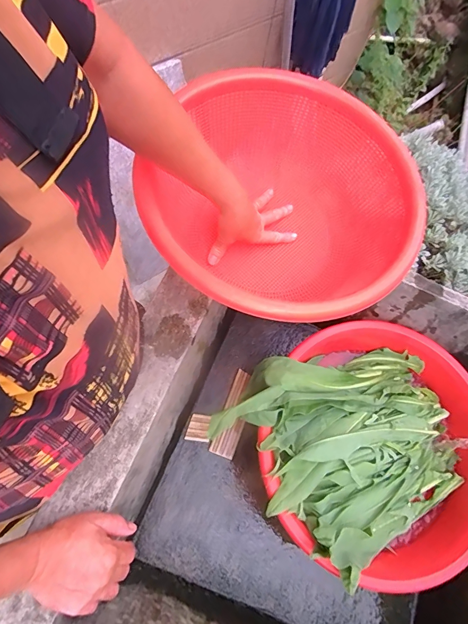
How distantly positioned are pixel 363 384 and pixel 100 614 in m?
0.519

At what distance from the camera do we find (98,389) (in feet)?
1.002

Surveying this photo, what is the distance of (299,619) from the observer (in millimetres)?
628

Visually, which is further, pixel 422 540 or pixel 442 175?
pixel 442 175

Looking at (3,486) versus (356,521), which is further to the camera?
(356,521)

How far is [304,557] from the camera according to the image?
2.208 feet

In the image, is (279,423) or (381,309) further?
(381,309)

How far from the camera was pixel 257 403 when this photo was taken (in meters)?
0.592

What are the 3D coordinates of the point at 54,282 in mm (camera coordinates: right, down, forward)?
(-106, -17, 225)

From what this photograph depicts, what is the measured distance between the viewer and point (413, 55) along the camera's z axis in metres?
2.237

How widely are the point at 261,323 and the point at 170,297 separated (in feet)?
0.931

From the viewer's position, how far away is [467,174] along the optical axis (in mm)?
1100

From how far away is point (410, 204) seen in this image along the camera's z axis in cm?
53.8

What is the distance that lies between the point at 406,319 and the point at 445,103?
6.210 feet

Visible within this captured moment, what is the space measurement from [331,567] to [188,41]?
1.111 metres

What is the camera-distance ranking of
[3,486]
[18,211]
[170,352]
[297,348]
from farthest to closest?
[297,348]
[170,352]
[3,486]
[18,211]

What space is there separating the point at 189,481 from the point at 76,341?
0.502 m

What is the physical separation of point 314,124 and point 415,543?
2.330 feet

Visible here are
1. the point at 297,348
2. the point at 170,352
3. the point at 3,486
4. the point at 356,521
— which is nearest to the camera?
the point at 3,486

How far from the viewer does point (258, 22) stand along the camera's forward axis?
39.45 inches

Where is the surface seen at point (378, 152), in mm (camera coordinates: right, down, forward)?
(213, -236, 562)

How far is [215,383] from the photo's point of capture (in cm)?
75.8

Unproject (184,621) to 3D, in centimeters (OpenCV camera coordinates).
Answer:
(-6.7, 42.6, 52.3)
